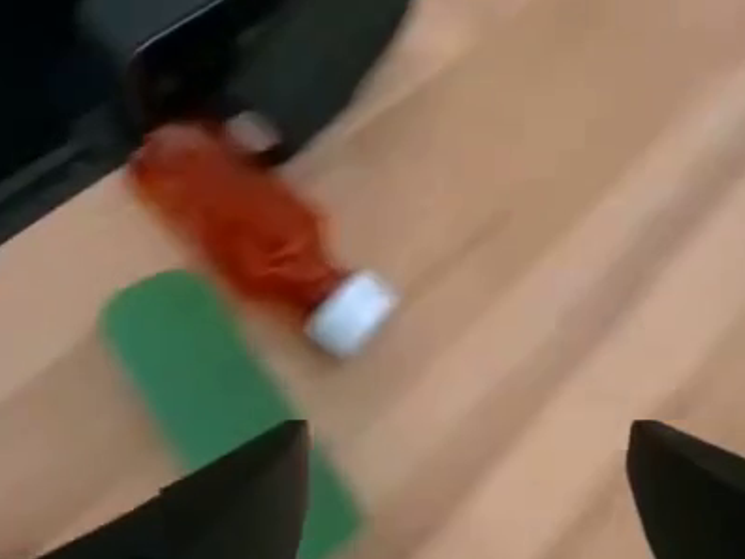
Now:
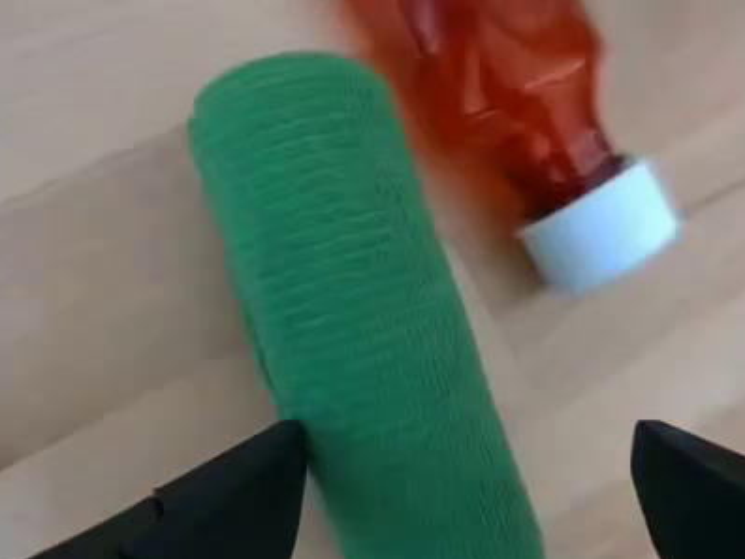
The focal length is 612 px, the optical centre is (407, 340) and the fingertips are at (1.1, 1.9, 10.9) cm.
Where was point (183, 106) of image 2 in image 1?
[95, 319]
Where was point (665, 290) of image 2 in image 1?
[415, 341]
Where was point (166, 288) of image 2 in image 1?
[103, 424]
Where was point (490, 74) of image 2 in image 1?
[264, 251]
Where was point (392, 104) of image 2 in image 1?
[210, 289]
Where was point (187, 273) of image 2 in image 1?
[114, 412]
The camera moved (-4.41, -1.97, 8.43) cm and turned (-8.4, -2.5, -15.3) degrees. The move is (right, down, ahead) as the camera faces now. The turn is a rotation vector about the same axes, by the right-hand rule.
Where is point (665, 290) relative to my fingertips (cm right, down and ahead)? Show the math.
In image 1: (415, 341)
Lens distortion: small
Corrected for the turn = (415, 341) rotated by (8.4, 2.5, 15.3) degrees = (453, 257)
Disparity in x = 453 - 665 = -212 px
Pixels from centre = 453 - 407 = 46 px
Depth = (focal length × move right - pixels from centre × move ahead) / disparity = (612 × (-4.41) - 46 × 8.43) / (-212) = (-2698.92 - 387.78) / (-212) = -3086.7 / (-212) = 14.6 cm
Right of the camera = (x - centre x) × depth / focal length = (665 - 407) × 14.6 / 612 = 6.2 cm
Down from the camera = (y - centre y) × depth / focal length = (290 - 340) × 14.6 / 612 = -1.2 cm
From the fingertips = (right, down, depth) - fingertips = (6.2, -1.2, 14.6) - (1.1, 1.9, 10.9) = (5.1, -3.1, 3.7) cm
If I closed now, would that point be between the fingertips? no
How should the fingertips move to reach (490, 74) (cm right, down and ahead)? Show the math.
In image 1: (264, 251)
Lens distortion: small
Corrected for the turn = (264, 251) rotated by (8.4, 2.5, 15.3) degrees = (328, 126)
Disparity in x = 328 - 490 = -162 px
Pixels from centre = 328 - 407 = -79 px
Depth = (focal length × move right - pixels from centre × move ahead) / disparity = (612 × (-4.41) - (-79) × 8.43) / (-162) = (-2698.92 - (-665.97)) / (-162) = -2032.95 / (-162) = 12.5 cm
Right of the camera = (x - centre x) × depth / focal length = (490 - 407) × 12.5 / 612 = 1.7 cm
Down from the camera = (y - centre y) × depth / focal length = (74 - 340) × 12.5 / 612 = -5.4 cm
From the fingertips = (right, down, depth) - fingertips = (1.7, -5.4, 12.5) - (1.1, 1.9, 10.9) = (0.6, -7.3, 1.6) cm
If I closed now, would that point be between the fingertips? no
